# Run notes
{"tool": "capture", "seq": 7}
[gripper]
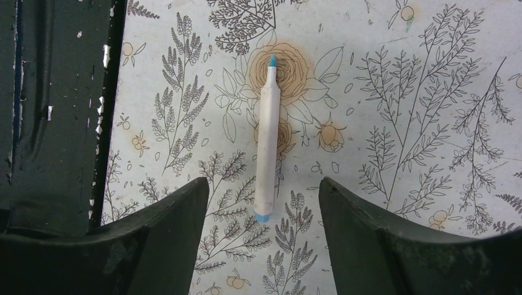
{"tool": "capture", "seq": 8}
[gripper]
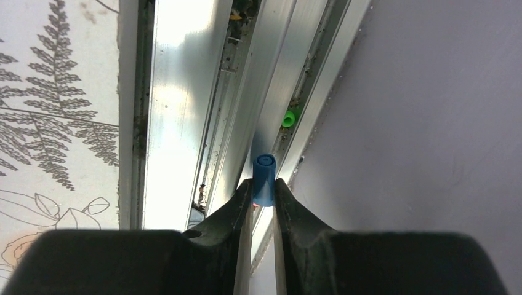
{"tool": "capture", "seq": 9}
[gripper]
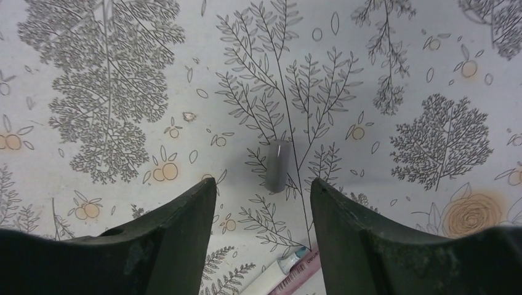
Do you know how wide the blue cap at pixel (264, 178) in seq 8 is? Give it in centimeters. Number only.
1.1
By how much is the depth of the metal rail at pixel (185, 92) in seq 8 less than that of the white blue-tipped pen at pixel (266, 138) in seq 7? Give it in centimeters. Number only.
8.3
